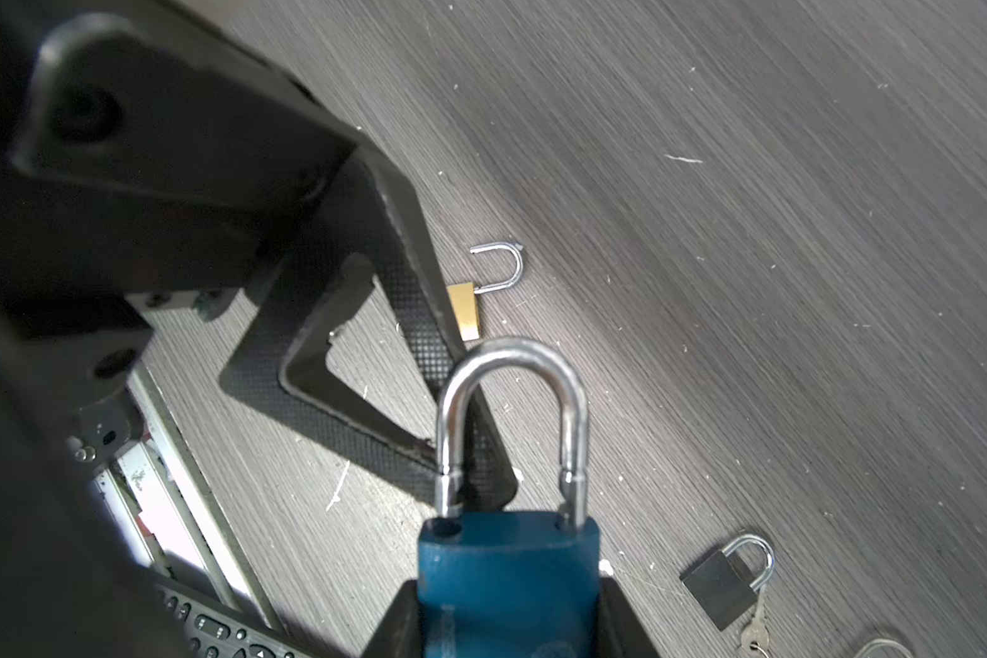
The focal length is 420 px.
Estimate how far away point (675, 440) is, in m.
0.254
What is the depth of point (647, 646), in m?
0.070
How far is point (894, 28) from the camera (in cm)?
26.1
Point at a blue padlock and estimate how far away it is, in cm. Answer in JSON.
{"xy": [507, 568], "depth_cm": 8.0}
